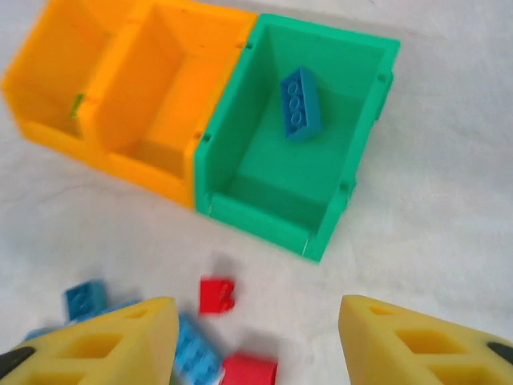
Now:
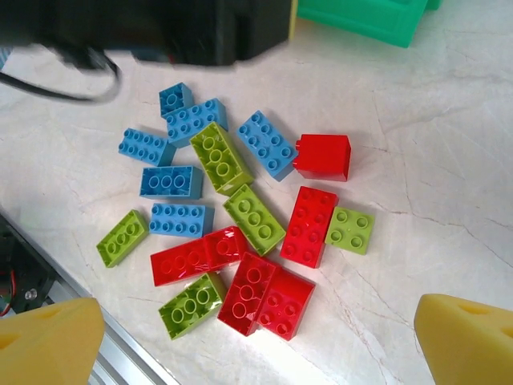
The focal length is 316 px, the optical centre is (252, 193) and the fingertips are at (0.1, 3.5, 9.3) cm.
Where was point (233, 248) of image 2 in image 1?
out of view
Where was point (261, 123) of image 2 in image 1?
[195, 346]
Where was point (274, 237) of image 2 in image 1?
out of view
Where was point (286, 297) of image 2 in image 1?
out of view
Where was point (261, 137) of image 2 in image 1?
[195, 361]
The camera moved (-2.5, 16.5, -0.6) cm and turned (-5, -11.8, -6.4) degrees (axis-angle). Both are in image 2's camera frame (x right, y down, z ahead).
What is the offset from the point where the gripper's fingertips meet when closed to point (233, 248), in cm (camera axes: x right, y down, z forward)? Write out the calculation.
Match in image 1: out of view, so can't triangulate
Depth ≈ 28.4 cm
Right of the camera = (x - centre x) · depth / focal length = (233 - 252) · 28.4 / 316 = -1.7 cm
Down from the camera = (y - centre y) · depth / focal length = (248 - 193) · 28.4 / 316 = 4.9 cm
From the fingertips = (right, down, depth) - fingertips = (-1.7, 4.9, 28.4) - (0.1, 3.5, 9.3) = (-1.8, 1.4, 19.1) cm
If I closed now, would that point be between the fingertips? no
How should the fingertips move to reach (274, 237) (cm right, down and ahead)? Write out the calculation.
Match in image 1: out of view, so can't triangulate
Depth ≈ 28.3 cm
Right of the camera = (x - centre x) · depth / focal length = (274 - 252) · 28.3 / 316 = 2.0 cm
Down from the camera = (y - centre y) · depth / focal length = (237 - 193) · 28.3 / 316 = 3.9 cm
From the fingertips = (right, down, depth) - fingertips = (2.0, 3.9, 28.3) - (0.1, 3.5, 9.3) = (1.9, 0.4, 19.0) cm
If I closed now, would that point be between the fingertips? no
